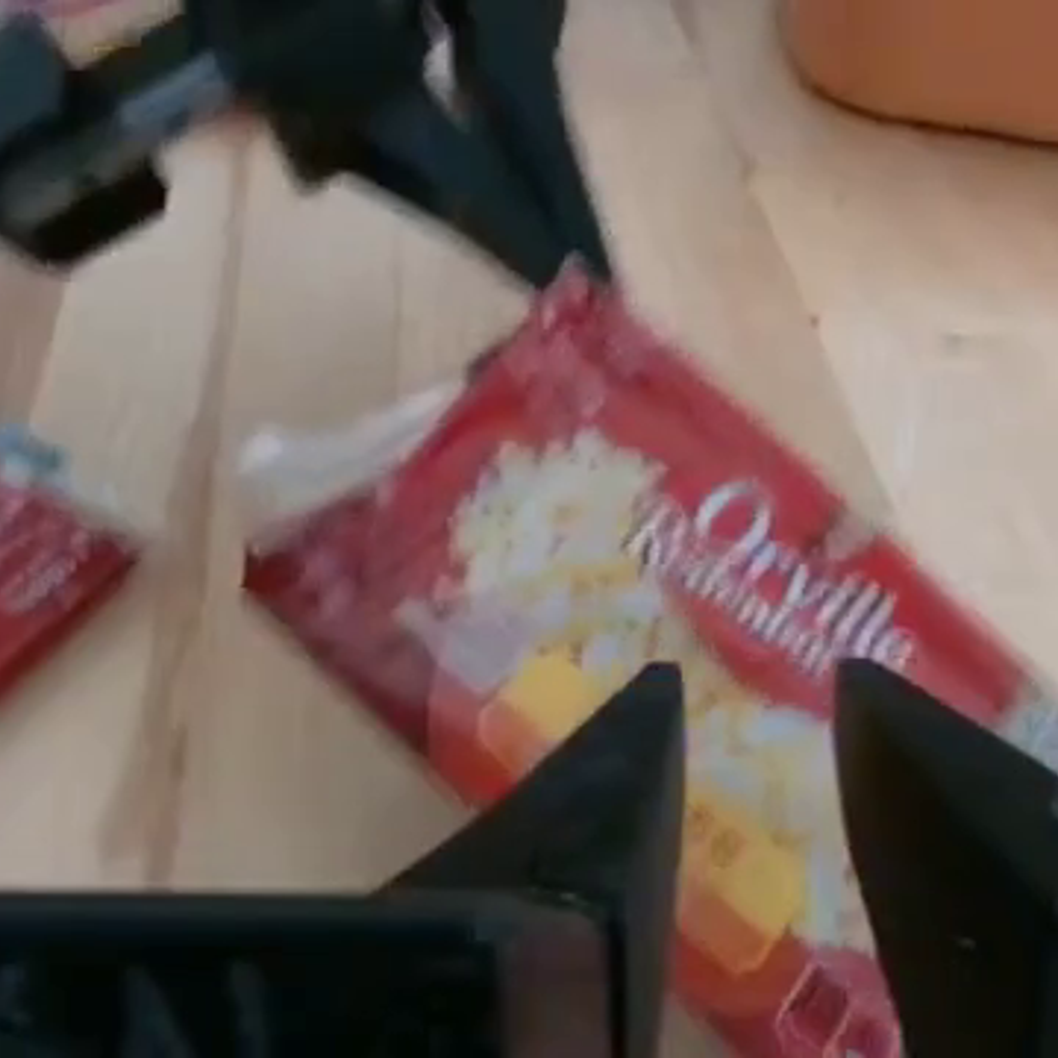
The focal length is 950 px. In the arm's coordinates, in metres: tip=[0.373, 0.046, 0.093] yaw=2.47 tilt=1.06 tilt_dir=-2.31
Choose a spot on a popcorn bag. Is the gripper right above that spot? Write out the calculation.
Popcorn bag: pixel (562, 530)
Going straight down, the gripper lands at: (650, 958)
Offset right in the image ≈ -0.025 m
Offset up in the image ≈ 0.053 m
Image right, in the arm's axes = (cos(yaw), sin(yaw)) = (cos(2.47), sin(2.47)) = (-0.783, 0.622)
Image up, in the arm's axes = (-sin(yaw), cos(yaw)) = (-0.622, -0.783)
Move = offset right × image right + offset up × image up = -0.025 × (-0.783, 0.622) + 0.053 × (-0.622, -0.783) = (-0.013, -0.057) m
Target = tip + move = (0.373, 0.046) + (-0.013, -0.057) = (0.360, -0.011) m
Distance to move = √((-0.013)² + (-0.057)²) = 0.058 m
Lined up (within 0.02 m)? 0.058 ≥ 0.02, so no
